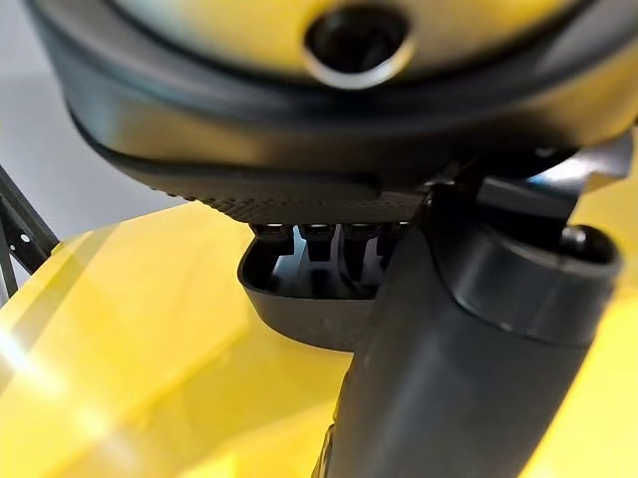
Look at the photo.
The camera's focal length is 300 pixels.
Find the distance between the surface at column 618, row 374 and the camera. Around 12.2 cm
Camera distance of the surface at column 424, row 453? Around 6.3 cm
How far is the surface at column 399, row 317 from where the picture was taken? Around 6.4 cm
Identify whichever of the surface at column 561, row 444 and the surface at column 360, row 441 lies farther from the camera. The surface at column 561, row 444
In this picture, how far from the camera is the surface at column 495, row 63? Around 4.4 cm
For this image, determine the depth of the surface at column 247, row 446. Around 12.9 cm
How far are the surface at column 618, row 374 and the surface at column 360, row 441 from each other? Around 12.0 cm
